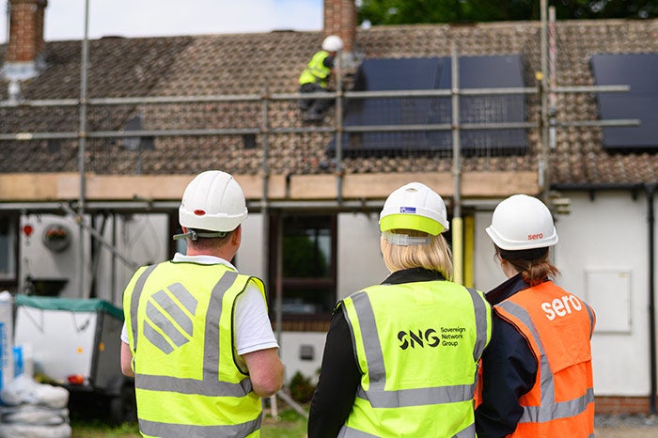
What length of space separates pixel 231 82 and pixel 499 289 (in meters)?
11.9

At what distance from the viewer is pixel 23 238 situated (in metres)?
14.7

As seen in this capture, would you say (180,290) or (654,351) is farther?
(654,351)

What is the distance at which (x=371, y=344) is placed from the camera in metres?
3.29

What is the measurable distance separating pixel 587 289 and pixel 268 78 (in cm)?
628

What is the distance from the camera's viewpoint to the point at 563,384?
3701mm

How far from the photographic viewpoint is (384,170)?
12375mm

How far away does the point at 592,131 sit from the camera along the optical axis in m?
13.4

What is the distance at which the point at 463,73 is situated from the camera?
44.0ft

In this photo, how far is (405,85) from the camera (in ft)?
43.5

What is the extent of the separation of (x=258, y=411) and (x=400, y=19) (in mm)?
21370

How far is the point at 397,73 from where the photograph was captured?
44.6 ft

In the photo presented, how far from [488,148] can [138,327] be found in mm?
8356

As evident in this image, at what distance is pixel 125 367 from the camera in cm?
387

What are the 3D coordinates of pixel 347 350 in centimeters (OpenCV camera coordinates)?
(7, 47, 329)

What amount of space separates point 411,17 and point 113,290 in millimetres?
13017

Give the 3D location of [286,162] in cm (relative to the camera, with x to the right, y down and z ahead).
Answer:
(-59, -78, 1250)

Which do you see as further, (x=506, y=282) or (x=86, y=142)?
(x=86, y=142)

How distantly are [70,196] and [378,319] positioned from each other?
8581mm

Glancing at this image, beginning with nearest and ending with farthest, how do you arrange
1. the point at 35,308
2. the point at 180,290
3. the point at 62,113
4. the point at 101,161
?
the point at 180,290, the point at 35,308, the point at 101,161, the point at 62,113

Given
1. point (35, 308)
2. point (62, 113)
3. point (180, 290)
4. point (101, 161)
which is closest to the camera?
point (180, 290)

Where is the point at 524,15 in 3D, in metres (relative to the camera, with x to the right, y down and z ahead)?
(5.15, -5.37, 24.03)

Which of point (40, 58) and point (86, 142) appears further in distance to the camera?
point (40, 58)
